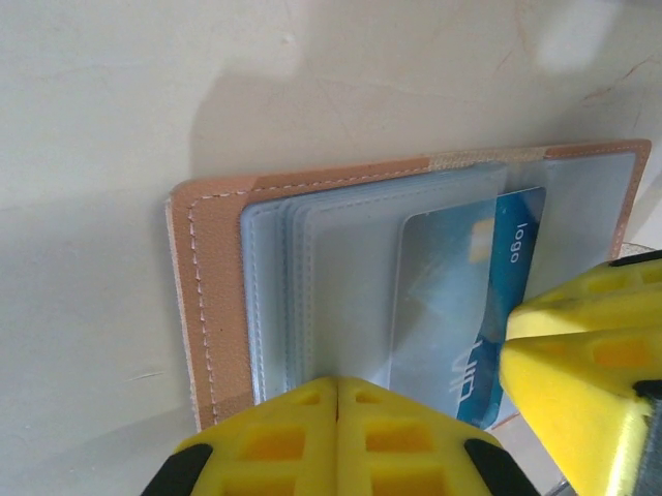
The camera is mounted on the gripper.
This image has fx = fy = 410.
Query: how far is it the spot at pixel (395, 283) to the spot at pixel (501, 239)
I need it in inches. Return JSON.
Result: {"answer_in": 1.4}
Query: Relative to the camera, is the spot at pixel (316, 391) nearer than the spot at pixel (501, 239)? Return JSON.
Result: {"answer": true}
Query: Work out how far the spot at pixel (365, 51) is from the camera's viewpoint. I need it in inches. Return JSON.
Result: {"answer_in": 3.2}
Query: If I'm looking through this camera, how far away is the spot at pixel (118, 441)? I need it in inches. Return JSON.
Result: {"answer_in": 3.3}
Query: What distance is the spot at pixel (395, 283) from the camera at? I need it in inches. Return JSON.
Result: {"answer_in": 3.5}
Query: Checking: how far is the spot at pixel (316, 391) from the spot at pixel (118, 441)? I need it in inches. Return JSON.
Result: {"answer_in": 1.7}
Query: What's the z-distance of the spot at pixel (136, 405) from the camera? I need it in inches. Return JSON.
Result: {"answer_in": 3.2}
